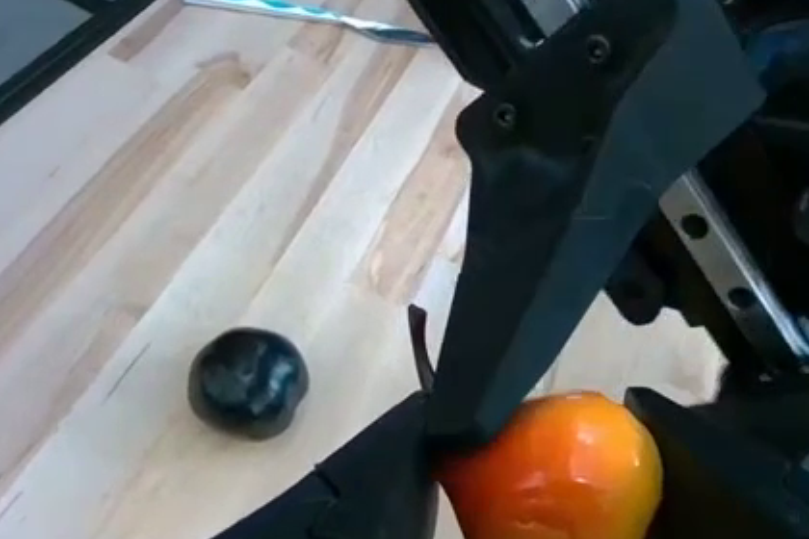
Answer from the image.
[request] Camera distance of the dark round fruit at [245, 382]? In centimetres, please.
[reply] Approximately 30.5 centimetres
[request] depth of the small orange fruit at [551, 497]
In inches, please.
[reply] Approximately 3.3 inches
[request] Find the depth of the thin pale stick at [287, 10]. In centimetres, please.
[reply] Approximately 50.8 centimetres
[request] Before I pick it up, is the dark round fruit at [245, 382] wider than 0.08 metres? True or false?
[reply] False
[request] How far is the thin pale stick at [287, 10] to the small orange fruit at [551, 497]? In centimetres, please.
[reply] Approximately 53.3 centimetres
